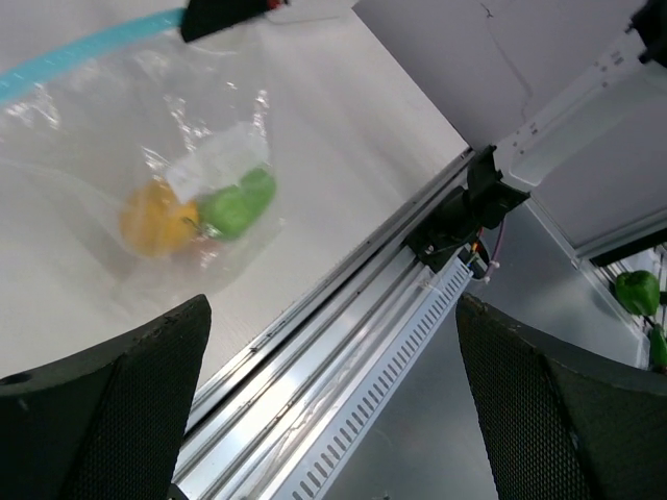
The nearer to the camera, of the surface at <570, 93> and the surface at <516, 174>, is the surface at <570, 93>.
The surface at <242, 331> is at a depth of 420 millimeters.
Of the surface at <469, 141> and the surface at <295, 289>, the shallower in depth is the surface at <295, 289>.
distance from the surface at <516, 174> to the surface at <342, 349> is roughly 308 millimeters
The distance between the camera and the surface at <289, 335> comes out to 445 millimeters.
